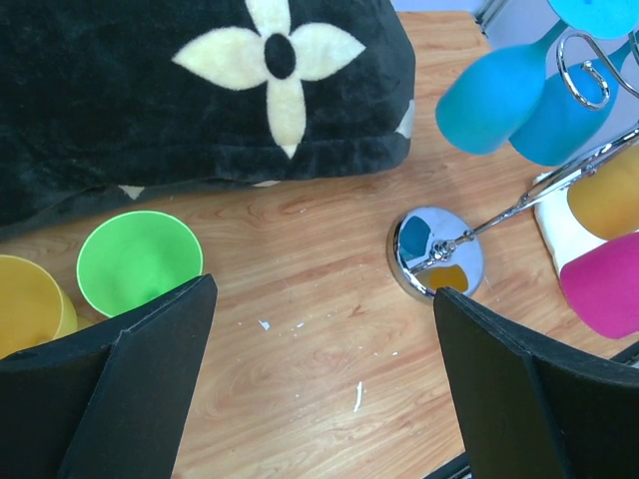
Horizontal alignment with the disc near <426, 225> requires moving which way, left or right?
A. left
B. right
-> B. right
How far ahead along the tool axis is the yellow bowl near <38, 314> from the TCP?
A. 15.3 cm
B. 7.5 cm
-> B. 7.5 cm
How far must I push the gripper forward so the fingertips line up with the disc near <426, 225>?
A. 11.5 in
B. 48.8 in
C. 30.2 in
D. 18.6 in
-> A. 11.5 in
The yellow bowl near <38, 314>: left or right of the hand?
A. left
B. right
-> A. left
